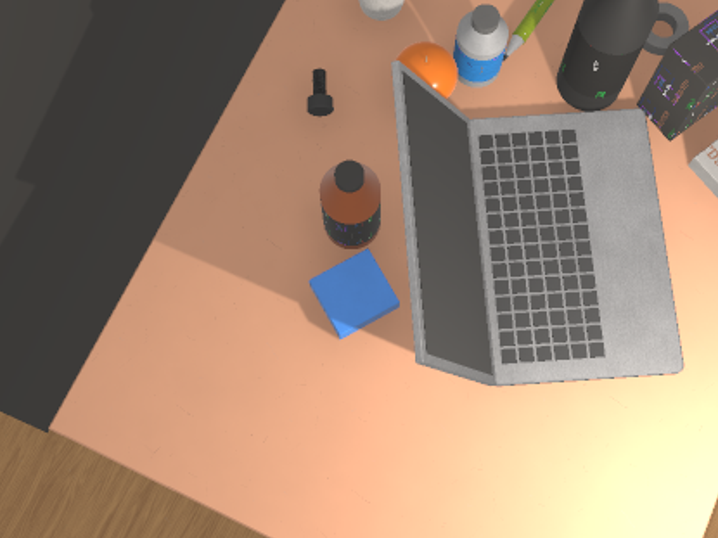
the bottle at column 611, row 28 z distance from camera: 1.1 m.
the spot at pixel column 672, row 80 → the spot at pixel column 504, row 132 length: 0.2 m.
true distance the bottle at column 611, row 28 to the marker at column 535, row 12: 0.2 m.
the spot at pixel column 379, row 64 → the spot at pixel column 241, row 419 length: 0.4 m.
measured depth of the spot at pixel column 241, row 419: 1.2 m.
